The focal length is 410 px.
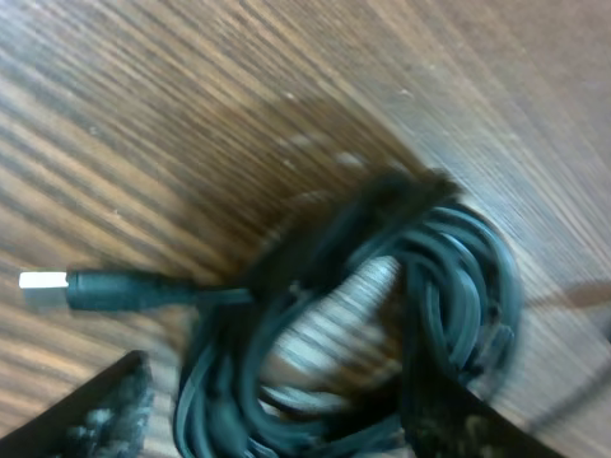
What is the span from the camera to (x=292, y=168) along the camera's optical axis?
99 mm

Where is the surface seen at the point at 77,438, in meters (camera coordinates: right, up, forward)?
(-0.035, -0.032, 0.060)

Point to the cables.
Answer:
[484, 299]

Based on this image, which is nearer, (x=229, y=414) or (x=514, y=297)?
(x=229, y=414)

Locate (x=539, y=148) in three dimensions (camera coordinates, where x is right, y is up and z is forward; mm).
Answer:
(65, 23, 119)

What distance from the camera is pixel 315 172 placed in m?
0.101

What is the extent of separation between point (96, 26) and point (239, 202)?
46 millimetres

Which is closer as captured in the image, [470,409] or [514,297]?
[470,409]

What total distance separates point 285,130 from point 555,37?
73mm

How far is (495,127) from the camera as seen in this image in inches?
4.42

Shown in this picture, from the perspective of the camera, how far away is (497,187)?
121 mm

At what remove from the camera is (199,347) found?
0.349 ft

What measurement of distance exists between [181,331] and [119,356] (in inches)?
0.69

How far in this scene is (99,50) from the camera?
7.7 centimetres

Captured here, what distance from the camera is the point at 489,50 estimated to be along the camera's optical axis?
102 millimetres

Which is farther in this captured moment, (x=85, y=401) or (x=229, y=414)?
(x=229, y=414)

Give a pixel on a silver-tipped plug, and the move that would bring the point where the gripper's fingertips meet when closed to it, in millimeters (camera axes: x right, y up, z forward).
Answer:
(45, 280), offset (-53, 22, -4)

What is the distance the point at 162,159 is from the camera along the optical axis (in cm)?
8.9

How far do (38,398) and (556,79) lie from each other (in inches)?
6.31
